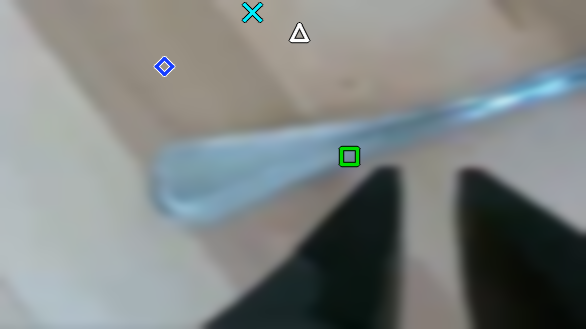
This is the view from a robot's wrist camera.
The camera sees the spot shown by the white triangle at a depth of 16.2 centimeters.
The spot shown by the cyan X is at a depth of 16.4 centimeters.
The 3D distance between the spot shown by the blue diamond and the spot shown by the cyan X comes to 2.8 centimeters.
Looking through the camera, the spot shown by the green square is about 16.6 centimeters away.
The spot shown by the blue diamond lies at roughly 17.4 centimeters from the camera.
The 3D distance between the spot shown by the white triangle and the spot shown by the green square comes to 3.4 centimeters.
